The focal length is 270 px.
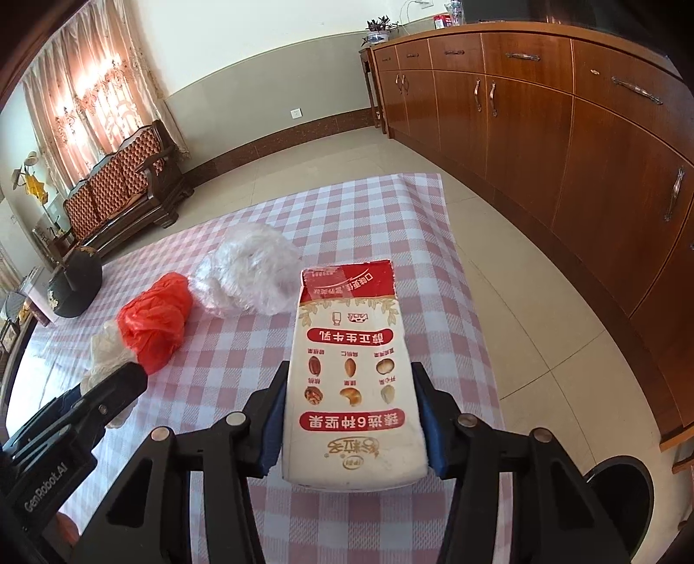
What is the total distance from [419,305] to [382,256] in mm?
55

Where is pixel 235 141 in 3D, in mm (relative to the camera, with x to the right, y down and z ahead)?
(-1042, -1439, 1964)

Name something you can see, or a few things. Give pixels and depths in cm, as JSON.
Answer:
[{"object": "red-and-white milk carton", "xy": [351, 373], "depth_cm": 10.5}]

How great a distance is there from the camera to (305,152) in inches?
76.44

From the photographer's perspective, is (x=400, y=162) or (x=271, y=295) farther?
(x=400, y=162)

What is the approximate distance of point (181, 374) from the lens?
16.9 centimetres

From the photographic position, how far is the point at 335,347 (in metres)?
0.114

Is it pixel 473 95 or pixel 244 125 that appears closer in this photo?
pixel 473 95

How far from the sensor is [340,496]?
10.1 cm

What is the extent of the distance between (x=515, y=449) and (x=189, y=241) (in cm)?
39.4

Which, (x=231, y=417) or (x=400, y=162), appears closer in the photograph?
(x=231, y=417)

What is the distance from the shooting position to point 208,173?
6.881ft

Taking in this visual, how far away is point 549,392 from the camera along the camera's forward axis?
1.575ft

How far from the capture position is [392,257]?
197 mm

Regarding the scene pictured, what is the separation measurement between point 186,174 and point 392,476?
282.6 cm

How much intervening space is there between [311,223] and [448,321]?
0.167 metres

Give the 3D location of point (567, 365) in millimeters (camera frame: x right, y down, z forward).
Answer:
(564, 171, 502)

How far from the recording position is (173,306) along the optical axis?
168mm
